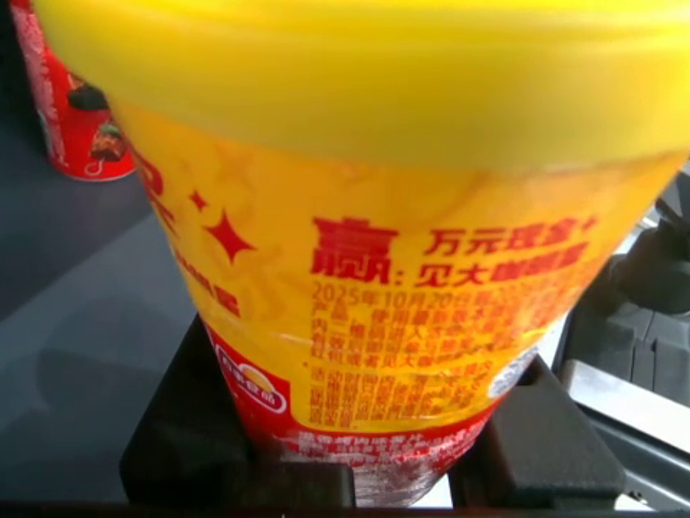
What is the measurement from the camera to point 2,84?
319mm

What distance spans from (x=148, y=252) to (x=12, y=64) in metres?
0.18

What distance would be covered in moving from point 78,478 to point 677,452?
0.43m

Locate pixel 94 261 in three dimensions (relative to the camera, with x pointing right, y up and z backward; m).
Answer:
(-0.154, -0.001, -0.277)

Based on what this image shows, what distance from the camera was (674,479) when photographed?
0.40m

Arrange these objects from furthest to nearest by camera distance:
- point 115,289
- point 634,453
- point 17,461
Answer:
point 634,453
point 115,289
point 17,461

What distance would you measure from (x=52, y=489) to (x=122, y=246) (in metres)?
0.15

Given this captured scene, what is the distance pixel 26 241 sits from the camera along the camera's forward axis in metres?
0.27

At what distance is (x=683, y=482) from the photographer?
1.290ft

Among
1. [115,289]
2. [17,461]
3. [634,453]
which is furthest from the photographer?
[634,453]

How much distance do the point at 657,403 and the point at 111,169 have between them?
477 millimetres

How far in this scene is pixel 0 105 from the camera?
12.78 inches

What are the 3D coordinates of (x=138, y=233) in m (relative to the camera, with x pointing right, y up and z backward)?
(-0.137, 0.017, -0.304)

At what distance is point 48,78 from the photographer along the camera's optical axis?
0.858 ft

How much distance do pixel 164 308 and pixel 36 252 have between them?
84mm

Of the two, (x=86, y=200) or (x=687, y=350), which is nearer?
(x=86, y=200)

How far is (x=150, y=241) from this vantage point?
0.30 metres

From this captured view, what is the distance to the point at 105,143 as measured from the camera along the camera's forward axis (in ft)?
1.00

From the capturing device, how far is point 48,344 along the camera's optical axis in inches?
9.17

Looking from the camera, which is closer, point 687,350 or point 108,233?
point 108,233

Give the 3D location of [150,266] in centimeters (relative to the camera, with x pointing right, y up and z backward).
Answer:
(-12.4, -0.5, -29.0)

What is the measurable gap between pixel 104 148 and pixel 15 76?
101 millimetres

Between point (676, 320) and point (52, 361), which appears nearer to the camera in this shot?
point (52, 361)
